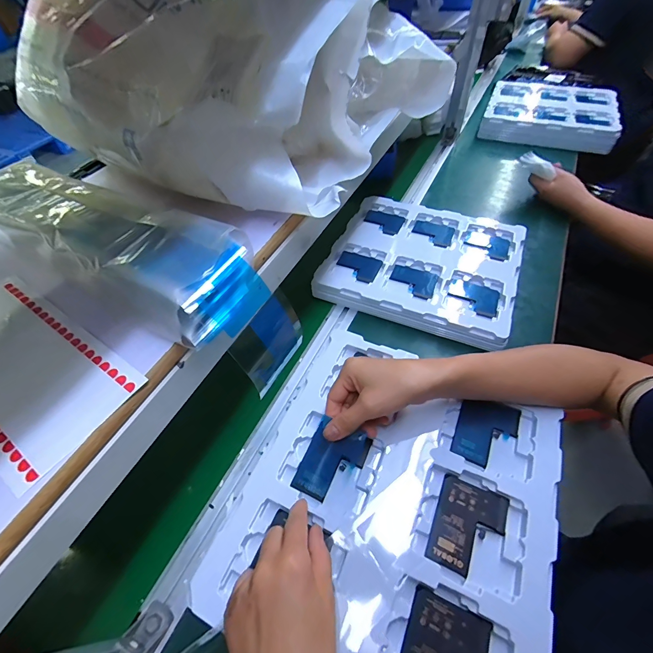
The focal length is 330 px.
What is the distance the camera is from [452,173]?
0.868 metres

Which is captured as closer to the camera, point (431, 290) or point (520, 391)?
point (520, 391)

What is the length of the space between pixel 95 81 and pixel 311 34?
0.699 feet

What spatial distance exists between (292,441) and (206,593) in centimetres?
14.5

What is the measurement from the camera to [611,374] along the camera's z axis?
0.337m

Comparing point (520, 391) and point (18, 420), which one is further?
point (520, 391)

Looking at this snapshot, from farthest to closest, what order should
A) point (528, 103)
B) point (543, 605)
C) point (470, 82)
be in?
1. point (528, 103)
2. point (470, 82)
3. point (543, 605)

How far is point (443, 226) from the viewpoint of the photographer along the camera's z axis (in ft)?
2.084

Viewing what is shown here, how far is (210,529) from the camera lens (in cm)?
38.1

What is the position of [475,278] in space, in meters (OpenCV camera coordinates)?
(0.249, -0.080, 0.550)

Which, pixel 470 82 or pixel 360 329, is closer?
pixel 360 329

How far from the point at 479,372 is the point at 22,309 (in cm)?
42.5

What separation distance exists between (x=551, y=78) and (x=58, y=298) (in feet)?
4.465

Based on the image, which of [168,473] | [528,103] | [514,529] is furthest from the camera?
[528,103]

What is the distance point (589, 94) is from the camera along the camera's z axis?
874 mm

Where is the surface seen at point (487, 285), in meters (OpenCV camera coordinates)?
(0.265, -0.068, 0.545)

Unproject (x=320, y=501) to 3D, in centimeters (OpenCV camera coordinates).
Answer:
(-0.6, 17.7, 33.3)

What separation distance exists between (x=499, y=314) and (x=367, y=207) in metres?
0.342

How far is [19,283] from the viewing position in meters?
0.309

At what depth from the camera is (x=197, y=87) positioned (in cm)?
27.2

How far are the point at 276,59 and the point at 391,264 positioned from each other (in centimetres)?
37.0

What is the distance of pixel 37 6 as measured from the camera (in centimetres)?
34.7

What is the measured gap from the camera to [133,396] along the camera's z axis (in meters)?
0.239
